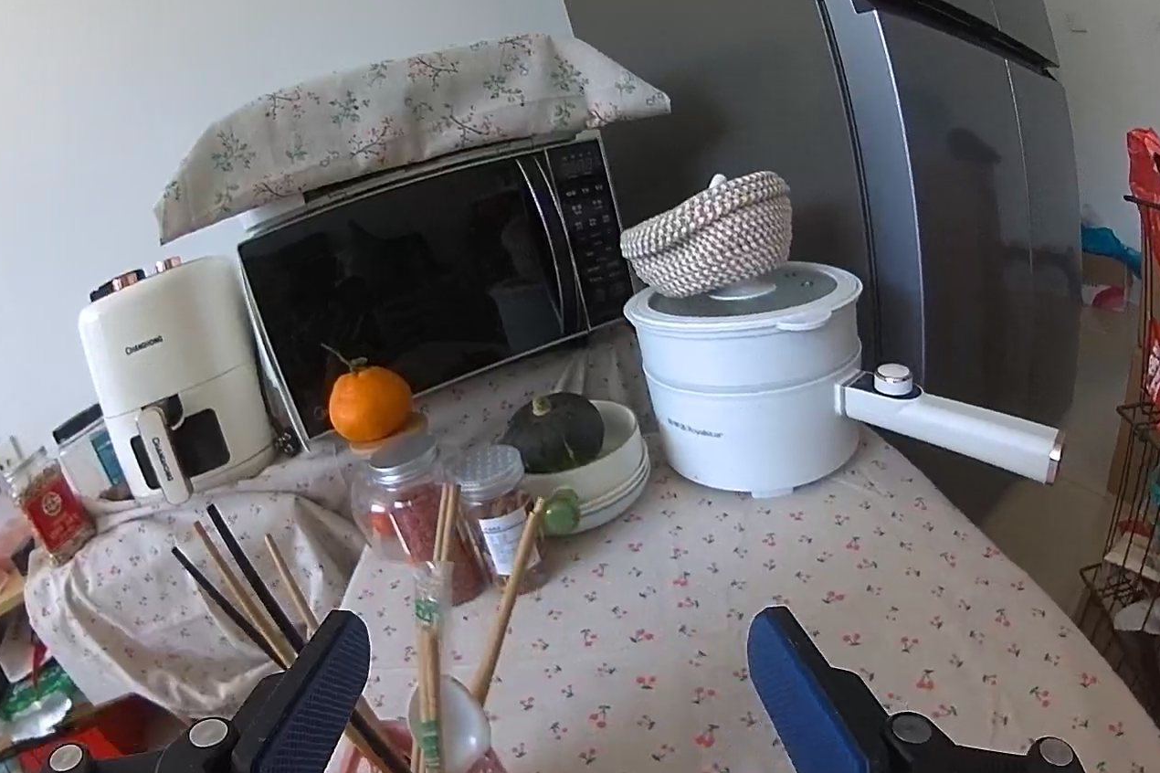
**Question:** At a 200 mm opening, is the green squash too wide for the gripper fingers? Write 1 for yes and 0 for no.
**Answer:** 0

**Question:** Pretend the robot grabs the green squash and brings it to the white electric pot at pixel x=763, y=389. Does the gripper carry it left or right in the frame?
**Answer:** right

